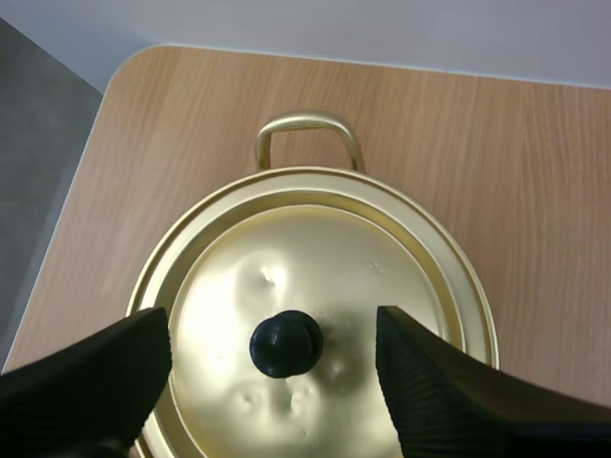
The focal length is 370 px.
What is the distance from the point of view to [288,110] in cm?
27.9

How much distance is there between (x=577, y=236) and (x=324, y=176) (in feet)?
0.541

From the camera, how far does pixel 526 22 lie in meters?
0.210

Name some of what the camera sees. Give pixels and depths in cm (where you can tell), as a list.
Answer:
- loop handle (307, 133)
- black knob (285, 344): 14.3 cm

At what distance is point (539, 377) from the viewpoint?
0.213 metres

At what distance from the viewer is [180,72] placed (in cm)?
30.4

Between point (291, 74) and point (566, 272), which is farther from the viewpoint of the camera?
point (291, 74)

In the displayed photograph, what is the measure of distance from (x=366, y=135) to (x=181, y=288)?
0.532 ft

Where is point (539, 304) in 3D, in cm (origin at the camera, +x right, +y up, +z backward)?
(13.7, -4.6, -22.1)

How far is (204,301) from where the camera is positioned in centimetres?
18.2

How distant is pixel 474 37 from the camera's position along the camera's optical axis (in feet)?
0.754

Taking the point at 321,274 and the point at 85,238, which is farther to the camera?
the point at 85,238

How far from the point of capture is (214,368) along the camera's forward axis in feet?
0.568

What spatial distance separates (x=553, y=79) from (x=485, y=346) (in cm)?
19.9

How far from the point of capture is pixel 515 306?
0.223 meters

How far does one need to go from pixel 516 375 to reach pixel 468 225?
3.65 inches

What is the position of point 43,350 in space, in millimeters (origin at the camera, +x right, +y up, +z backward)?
(-197, -90, -269)
